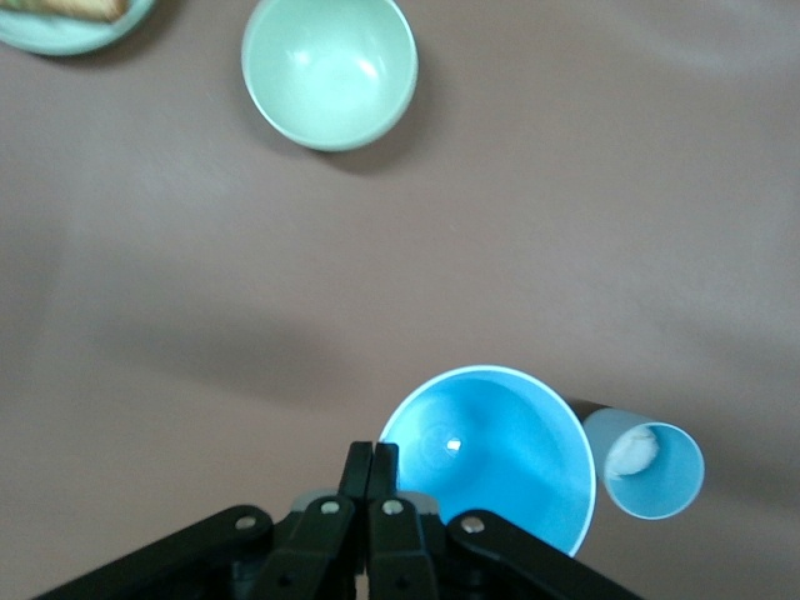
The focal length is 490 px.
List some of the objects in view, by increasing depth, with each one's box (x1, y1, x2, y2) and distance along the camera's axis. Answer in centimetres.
- blue cup: [380, 365, 596, 556]; 21.1 cm
- blue cup: [584, 408, 705, 520]; 40.6 cm
- white object: [606, 426, 659, 479]; 41.0 cm
- mint green plate: [0, 0, 156, 56]; 41.8 cm
- mint green bowl: [241, 0, 418, 151]; 42.0 cm

